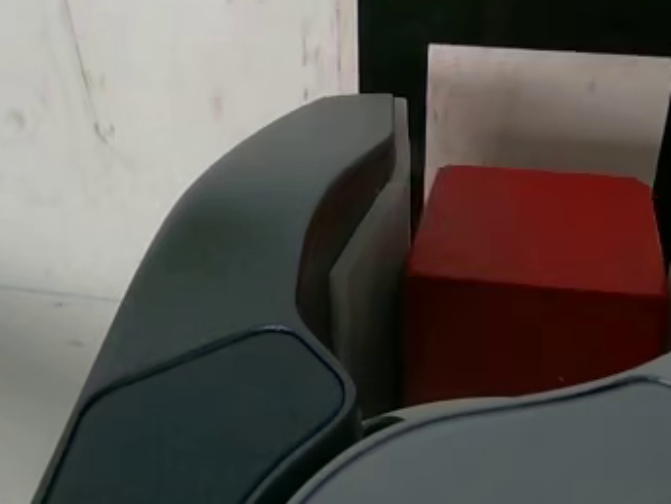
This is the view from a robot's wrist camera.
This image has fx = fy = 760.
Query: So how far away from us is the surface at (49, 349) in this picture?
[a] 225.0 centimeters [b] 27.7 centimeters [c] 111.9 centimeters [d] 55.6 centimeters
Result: [b] 27.7 centimeters
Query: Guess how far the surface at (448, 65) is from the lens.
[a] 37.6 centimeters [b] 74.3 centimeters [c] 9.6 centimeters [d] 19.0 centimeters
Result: [d] 19.0 centimeters
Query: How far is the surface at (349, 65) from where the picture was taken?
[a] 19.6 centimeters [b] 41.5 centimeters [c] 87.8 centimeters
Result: [a] 19.6 centimeters
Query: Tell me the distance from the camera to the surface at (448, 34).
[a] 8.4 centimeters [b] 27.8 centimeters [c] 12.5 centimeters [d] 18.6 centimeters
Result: [d] 18.6 centimeters
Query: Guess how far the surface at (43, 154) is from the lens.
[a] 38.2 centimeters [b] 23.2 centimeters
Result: [b] 23.2 centimeters
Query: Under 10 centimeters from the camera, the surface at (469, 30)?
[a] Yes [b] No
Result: [b] No
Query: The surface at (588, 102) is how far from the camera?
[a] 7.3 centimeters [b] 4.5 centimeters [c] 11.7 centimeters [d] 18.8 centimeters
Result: [d] 18.8 centimeters
